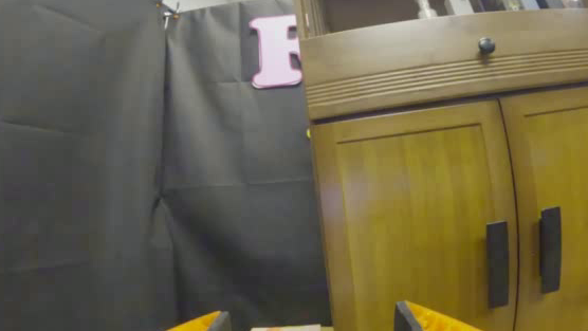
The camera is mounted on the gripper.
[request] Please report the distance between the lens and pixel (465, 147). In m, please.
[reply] 0.500 m
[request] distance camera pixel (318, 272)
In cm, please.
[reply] 115.8 cm
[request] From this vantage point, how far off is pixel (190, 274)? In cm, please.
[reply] 112.8 cm
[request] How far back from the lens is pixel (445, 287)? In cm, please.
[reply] 49.2 cm
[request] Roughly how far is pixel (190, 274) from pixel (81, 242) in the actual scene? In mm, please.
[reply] 452 mm
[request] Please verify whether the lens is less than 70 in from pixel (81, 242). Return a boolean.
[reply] true
